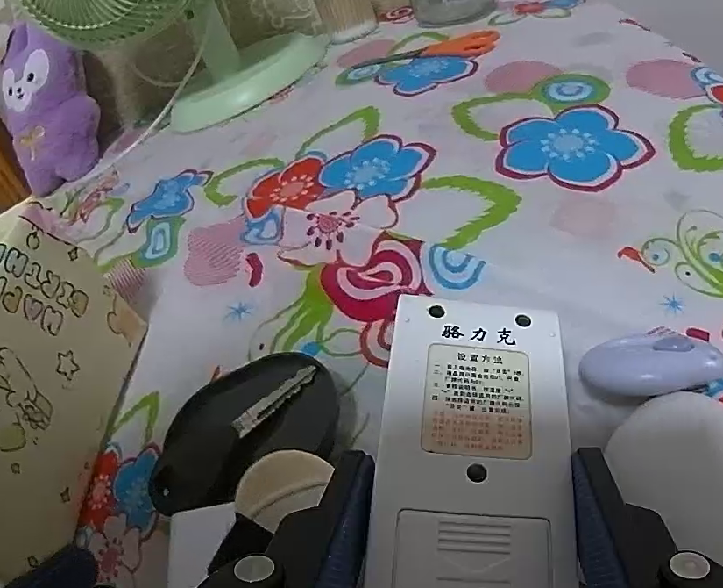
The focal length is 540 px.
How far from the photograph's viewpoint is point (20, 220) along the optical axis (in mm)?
205

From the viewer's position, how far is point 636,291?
0.586 ft

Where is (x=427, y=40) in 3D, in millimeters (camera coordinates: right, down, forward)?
(49, -224, 440)

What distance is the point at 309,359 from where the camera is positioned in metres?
0.19

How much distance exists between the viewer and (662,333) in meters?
0.16

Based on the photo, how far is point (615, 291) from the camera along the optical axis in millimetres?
182

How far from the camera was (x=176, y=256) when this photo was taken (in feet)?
1.03

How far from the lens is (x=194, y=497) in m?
0.16

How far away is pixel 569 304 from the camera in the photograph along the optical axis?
18.6 cm

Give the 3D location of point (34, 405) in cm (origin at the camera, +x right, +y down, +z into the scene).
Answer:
(-14.0, 4.2, 19.4)

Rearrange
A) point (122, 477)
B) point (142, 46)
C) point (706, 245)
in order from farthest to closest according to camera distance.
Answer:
point (142, 46) > point (122, 477) > point (706, 245)

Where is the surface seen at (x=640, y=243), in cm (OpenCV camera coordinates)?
(11.0, -2.1, 19.4)

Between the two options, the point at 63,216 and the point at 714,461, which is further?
the point at 63,216

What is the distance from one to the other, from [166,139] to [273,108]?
0.462 ft

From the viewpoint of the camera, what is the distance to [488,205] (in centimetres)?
24.2

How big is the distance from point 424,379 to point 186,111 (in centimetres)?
46.2

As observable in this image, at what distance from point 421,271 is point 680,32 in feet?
2.04

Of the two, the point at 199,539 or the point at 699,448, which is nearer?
the point at 699,448

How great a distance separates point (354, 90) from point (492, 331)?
12.80 inches

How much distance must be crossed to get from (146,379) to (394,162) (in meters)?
0.18

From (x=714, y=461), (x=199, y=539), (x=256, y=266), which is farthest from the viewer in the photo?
(x=256, y=266)

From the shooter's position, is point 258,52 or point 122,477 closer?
point 122,477

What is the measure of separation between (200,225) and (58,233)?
11.6 cm
